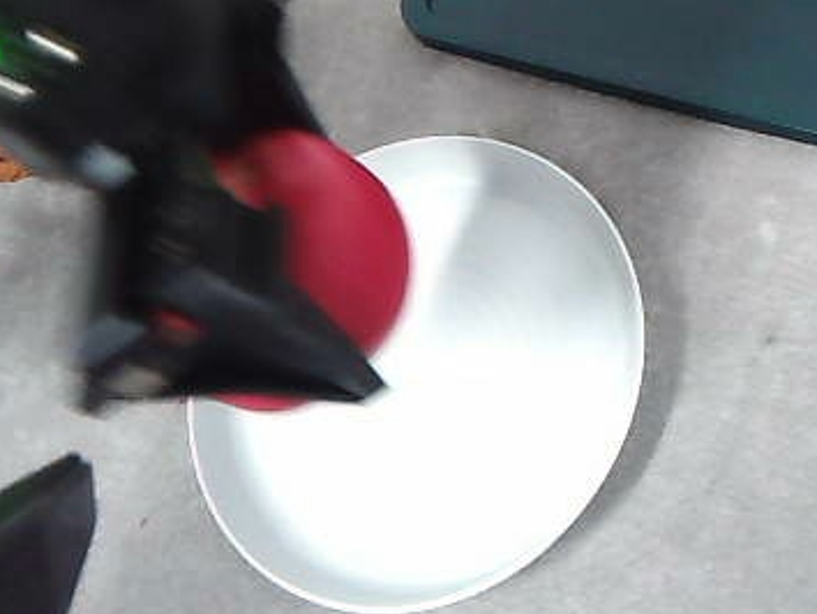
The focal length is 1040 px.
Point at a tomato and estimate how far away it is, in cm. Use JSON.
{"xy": [335, 241], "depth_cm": 27.6}
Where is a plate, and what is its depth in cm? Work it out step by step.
Position in the image: (504, 446)
Edges: (296, 593), (576, 181)
Size in the image = √((576 - 296)² + (593 - 181)²) = 498 px
True size ≈ 18.4 cm
Distance from the camera = focal length × true size / size in the image = 1040 × 18.4 / 498 = 38.4 cm
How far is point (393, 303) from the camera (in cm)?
29.3
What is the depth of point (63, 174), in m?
0.242
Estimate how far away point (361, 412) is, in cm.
40.7
